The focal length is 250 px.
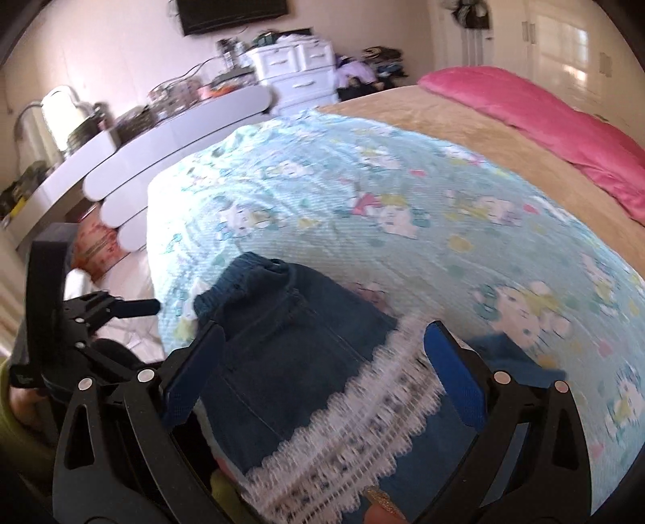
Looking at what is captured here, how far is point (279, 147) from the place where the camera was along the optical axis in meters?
0.556

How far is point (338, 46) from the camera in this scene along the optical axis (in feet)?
5.105

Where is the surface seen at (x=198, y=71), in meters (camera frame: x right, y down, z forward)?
(-0.796, -1.199, 1.115)

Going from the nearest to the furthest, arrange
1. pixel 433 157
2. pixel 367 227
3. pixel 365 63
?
pixel 367 227, pixel 433 157, pixel 365 63

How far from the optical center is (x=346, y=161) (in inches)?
18.18

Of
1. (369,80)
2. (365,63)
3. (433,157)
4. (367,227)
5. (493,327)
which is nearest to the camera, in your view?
(493,327)

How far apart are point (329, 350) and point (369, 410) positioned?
6.6cm

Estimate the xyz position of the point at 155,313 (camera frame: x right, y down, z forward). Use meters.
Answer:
(-0.177, 0.060, 0.217)

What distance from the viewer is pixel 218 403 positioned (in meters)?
0.162

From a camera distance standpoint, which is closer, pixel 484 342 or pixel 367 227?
pixel 484 342

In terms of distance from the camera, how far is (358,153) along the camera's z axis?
1.573 ft

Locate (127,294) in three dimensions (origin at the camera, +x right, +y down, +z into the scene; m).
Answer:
(-1.028, 0.200, 1.010)

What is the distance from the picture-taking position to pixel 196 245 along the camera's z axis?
351 mm

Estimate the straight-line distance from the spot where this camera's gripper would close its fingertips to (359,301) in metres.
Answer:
0.105

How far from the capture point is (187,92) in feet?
3.718

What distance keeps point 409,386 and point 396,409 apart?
0.020 metres

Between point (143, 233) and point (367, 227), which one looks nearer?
point (367, 227)

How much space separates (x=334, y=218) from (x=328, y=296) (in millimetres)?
151

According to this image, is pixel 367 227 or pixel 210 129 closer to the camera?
pixel 367 227

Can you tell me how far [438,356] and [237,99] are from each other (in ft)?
4.893

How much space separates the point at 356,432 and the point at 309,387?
0.055m

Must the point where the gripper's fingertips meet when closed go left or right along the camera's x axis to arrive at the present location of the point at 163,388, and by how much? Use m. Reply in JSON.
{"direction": "left", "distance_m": 0.052}

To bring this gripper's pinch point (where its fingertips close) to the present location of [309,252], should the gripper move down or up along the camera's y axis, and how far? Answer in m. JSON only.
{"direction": "up", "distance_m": 0.042}

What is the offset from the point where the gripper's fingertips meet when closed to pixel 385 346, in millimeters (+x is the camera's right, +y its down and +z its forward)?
(52, 37, 64)

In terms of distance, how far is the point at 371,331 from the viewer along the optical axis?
0.213 m

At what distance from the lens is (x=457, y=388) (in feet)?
0.241

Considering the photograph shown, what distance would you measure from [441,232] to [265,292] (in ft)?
0.763
